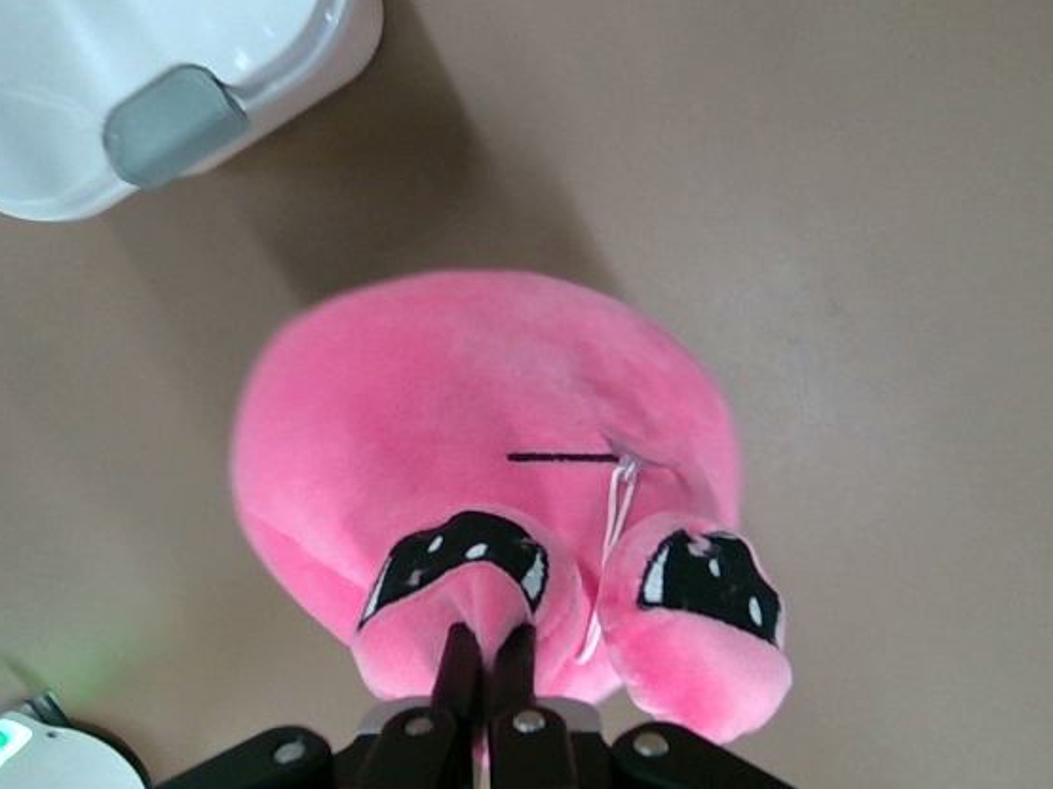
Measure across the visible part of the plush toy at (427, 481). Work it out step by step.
Real size ~ 16.3 cm
Edge pixels: (233, 456), (736, 521)
Apparent size = sqrt((736 - 233)**2 + (521 - 456)**2) = 507 px
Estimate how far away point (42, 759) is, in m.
0.599
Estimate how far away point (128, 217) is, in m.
0.503
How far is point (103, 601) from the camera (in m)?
0.591
